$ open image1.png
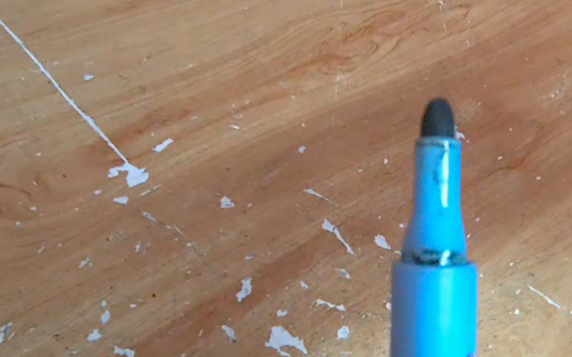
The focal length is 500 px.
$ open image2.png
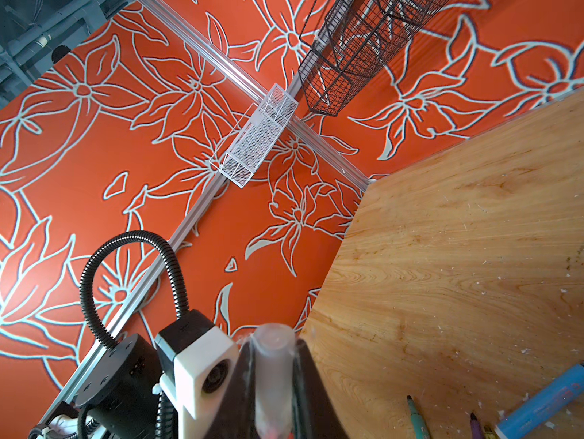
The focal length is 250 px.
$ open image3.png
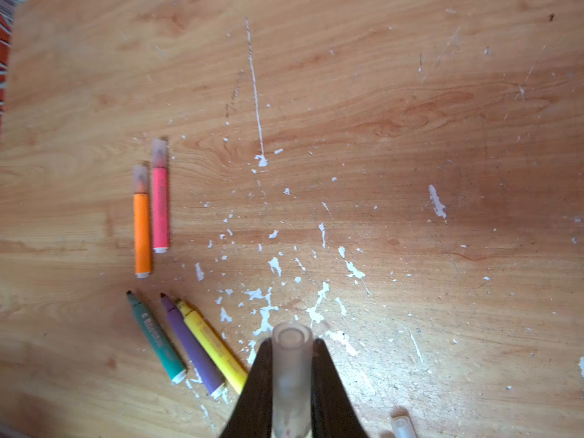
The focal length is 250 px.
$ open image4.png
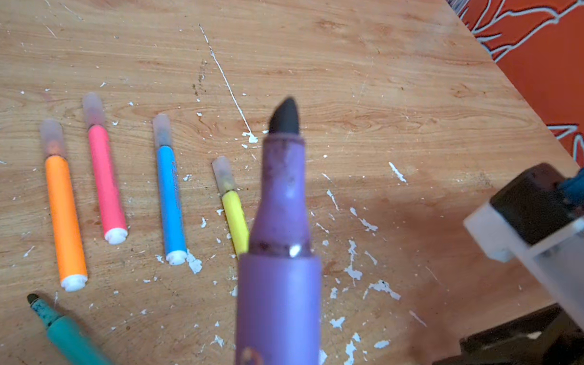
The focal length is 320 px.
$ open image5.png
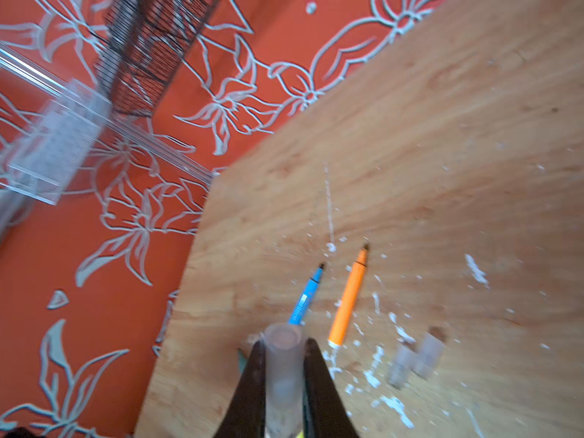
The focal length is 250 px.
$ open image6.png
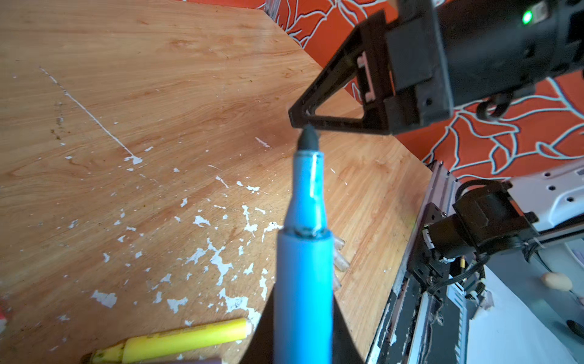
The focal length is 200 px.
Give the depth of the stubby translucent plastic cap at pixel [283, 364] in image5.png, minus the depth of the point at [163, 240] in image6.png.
-128 millimeters
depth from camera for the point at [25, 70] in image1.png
303 millimeters
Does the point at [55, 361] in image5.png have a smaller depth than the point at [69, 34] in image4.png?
No
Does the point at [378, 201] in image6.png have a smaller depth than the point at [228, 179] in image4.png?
No
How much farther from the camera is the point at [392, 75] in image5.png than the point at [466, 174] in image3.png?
216 millimeters
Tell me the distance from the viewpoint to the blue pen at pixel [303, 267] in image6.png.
47 millimeters
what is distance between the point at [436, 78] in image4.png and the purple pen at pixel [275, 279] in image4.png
574 millimeters
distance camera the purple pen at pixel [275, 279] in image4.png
50 millimeters
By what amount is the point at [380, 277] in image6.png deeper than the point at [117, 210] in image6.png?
91 millimeters
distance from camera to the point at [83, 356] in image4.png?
174 millimeters
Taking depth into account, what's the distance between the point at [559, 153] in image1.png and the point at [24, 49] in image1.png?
305 millimeters
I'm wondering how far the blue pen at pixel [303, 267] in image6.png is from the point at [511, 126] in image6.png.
692 millimeters
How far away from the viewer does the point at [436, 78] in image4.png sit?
549 millimeters
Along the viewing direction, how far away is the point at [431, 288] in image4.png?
313 millimeters
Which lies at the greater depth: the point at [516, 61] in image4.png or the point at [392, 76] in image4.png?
The point at [516, 61] in image4.png
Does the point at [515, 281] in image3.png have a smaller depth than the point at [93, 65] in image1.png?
Yes
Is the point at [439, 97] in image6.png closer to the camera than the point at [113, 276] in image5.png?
Yes
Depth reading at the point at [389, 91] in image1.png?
315 millimeters
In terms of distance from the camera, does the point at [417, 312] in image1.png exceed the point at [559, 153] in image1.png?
No
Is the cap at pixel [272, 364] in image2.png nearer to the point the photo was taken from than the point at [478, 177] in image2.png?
Yes
